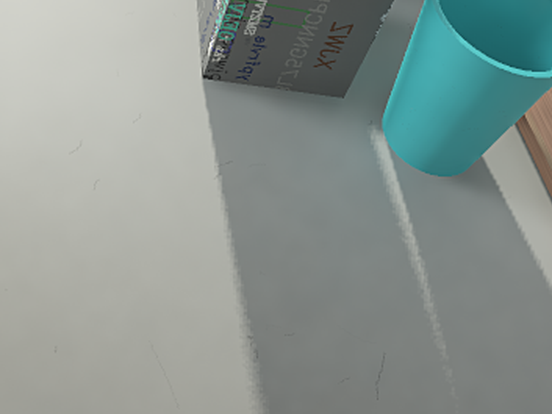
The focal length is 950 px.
Prompt: depth from camera for point <480, 85>
Options: 2036 millimeters | 383 millimeters | 1167 millimeters | 669 millimeters
Response: 383 millimeters

Prompt: Say which is nearer to the lens: point <471, 182> or point <448, 347>.
Options: point <471, 182> | point <448, 347>
Response: point <448, 347>

Prompt: For this image, determine the depth of the cup seen at <463, 85>.
Options: 213 millimeters | 388 millimeters | 117 millimeters
Response: 388 millimeters

Prompt: Estimate how far from the lens point <216, 157> is.
Options: 1019 millimeters | 647 millimeters | 1606 millimeters | 410 millimeters
Response: 410 millimeters

Prompt: depth from camera for point <418, 147>
Options: 430 millimeters | 773 millimeters
Response: 430 millimeters

Prompt: Give me the range from the camera to point <534, 249>.
Options: 92 millimeters | 433 millimeters | 42 millimeters | 199 millimeters
Response: 433 millimeters

Prompt: How much distance separates the camera from point <72, 38>?
Options: 281 millimeters | 426 millimeters
Response: 426 millimeters

